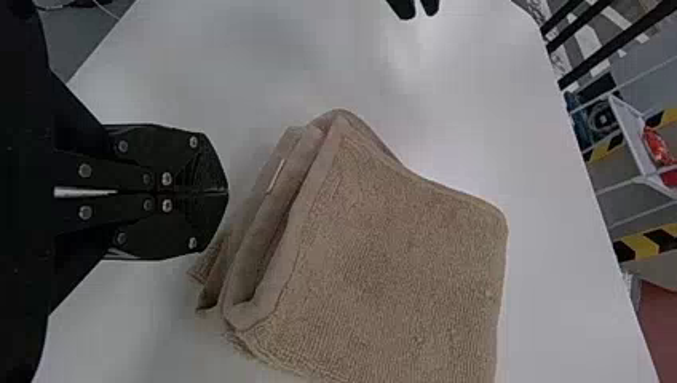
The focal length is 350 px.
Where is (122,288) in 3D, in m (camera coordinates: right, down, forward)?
(-0.123, 0.054, 0.190)

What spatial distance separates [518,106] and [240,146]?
0.431 metres

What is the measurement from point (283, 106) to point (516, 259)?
10.90 inches

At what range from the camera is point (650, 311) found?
1.985m

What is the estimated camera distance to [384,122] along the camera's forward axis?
35.7 centimetres

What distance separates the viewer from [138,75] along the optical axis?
0.829 ft

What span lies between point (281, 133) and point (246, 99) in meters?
0.041

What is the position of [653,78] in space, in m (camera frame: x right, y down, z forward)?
(1.794, -0.643, 1.991)

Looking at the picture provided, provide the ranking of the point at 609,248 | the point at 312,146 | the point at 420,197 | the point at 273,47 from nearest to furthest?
the point at 312,146, the point at 420,197, the point at 273,47, the point at 609,248

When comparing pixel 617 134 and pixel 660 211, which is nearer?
pixel 660 211

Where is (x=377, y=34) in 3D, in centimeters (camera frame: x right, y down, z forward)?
(4.2, -19.3, 42.7)

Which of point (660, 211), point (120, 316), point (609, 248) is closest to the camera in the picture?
point (120, 316)

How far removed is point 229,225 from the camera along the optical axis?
233mm

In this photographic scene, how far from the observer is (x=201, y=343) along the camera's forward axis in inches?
7.72

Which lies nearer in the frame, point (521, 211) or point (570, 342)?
point (570, 342)

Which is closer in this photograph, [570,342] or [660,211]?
[570,342]

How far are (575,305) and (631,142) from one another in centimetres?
170.7

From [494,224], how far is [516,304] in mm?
93

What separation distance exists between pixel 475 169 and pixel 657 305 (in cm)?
248.9

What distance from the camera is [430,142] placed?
1.238ft

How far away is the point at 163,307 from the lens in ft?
0.641

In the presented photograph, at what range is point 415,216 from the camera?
27.2 cm

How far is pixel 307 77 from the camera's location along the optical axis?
33.5cm
